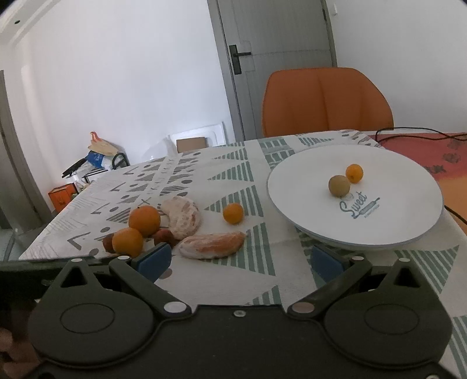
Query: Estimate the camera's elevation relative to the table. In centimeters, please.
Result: 16.0 centimetres
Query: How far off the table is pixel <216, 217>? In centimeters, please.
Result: 0.0 centimetres
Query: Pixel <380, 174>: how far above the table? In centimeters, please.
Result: 1.5 centimetres
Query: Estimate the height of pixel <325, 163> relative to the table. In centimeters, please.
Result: 2.1 centimetres
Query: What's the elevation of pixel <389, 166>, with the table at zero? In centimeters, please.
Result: 2.4 centimetres
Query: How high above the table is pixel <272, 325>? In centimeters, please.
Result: 10.3 centimetres
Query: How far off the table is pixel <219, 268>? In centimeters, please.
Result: 0.0 centimetres
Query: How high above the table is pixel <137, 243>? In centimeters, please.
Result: 1.6 centimetres
